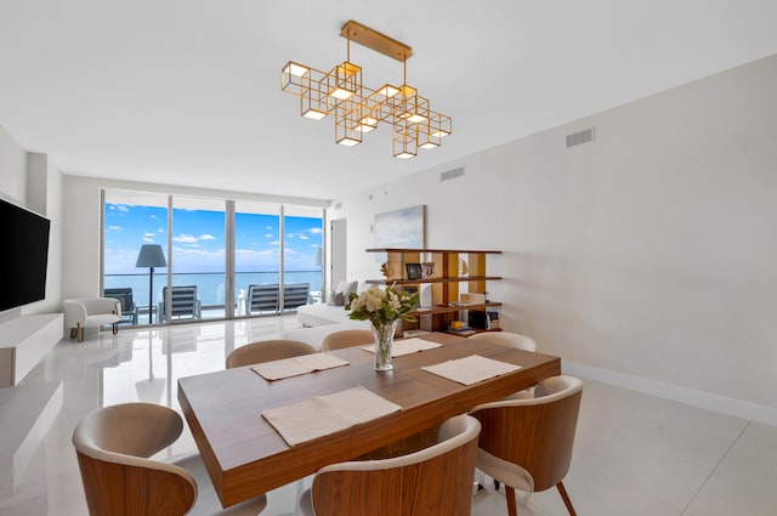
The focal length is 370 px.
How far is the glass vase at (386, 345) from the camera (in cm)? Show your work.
Opposite edges: (385, 322), (388, 371)
Actual size ≈ 24.7 cm
Size in the image = √((388 - 385)² + (371 - 322)²) = 49 px
Depth = focal length · actual size / size in the image = 370 · 24.7 / 49 = 186.5 cm
